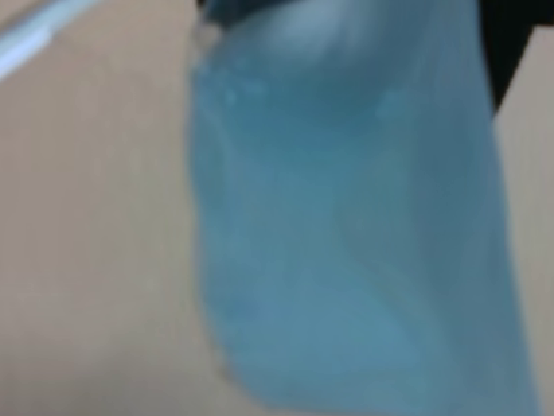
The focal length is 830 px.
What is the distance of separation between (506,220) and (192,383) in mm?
91

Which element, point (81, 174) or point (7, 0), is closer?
point (81, 174)

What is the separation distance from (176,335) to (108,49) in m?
0.098

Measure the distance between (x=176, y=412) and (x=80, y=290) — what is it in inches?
1.47

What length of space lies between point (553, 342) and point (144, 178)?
10.8 cm

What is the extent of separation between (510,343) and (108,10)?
156 mm

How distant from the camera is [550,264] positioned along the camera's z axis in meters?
0.209

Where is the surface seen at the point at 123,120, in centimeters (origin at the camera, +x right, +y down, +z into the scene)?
(-4.1, -2.3, 22.6)

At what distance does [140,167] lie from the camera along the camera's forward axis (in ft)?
0.707

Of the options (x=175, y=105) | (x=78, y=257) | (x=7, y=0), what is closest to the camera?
(x=78, y=257)

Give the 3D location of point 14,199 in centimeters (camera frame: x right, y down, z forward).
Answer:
(-6.2, -0.2, 20.4)

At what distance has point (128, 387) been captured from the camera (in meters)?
0.175

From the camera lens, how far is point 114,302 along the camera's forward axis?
188mm

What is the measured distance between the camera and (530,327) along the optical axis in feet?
0.620

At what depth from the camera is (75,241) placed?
0.198m

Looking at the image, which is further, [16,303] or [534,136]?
[534,136]

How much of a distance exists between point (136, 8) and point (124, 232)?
8.7 cm

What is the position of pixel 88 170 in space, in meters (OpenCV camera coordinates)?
(-0.047, -0.009, 0.213)

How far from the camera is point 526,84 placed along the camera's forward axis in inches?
10.10

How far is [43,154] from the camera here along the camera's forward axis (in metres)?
0.215

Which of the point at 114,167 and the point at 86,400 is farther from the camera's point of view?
the point at 114,167

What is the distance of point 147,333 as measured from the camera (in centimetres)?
18.4

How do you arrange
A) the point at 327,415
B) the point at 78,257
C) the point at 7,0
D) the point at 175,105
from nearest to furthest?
the point at 327,415
the point at 78,257
the point at 175,105
the point at 7,0
